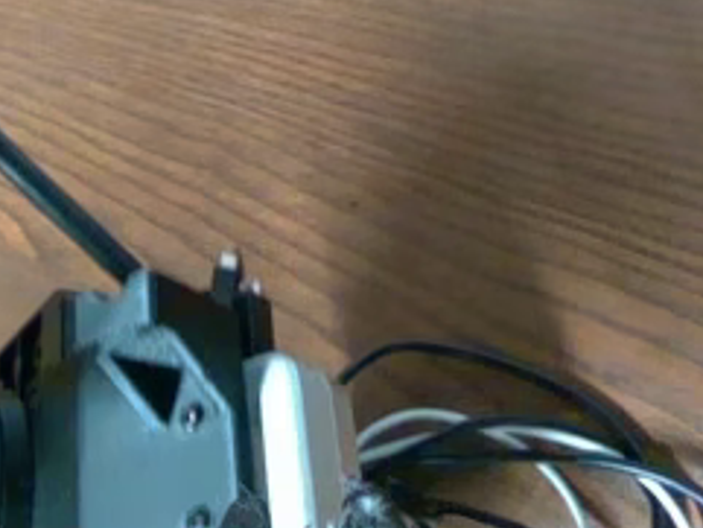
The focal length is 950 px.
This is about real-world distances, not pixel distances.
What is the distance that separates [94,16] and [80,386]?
0.34m

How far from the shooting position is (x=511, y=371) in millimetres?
326

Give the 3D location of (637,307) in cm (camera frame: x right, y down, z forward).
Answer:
(9.1, 1.4, 31.1)

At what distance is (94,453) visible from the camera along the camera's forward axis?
0.649 feet

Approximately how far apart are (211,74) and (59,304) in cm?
22.9

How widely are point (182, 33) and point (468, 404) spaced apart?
9.27 inches

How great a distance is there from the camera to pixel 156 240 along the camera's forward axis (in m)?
0.43

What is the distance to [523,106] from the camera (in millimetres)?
349

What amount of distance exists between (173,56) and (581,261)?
23.1 cm

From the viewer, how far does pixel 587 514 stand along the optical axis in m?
0.30

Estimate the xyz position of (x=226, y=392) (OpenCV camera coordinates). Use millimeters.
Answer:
(-23, 23, 172)

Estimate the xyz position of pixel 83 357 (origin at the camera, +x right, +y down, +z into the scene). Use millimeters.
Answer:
(-61, 21, 210)

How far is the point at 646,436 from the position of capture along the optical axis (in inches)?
11.80

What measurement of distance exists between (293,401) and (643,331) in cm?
17.1

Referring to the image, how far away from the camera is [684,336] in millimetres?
301

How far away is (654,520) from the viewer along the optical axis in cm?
29.1

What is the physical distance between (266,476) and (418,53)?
249 millimetres

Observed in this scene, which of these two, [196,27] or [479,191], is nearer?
[479,191]

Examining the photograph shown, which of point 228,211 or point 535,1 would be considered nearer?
point 535,1

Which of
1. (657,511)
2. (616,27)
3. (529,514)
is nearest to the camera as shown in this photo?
(657,511)

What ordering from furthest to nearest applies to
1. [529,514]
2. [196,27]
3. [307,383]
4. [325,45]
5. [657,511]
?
[196,27] → [325,45] → [529,514] → [657,511] → [307,383]

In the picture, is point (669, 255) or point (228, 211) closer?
point (669, 255)

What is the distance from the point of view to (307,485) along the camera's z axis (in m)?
0.16
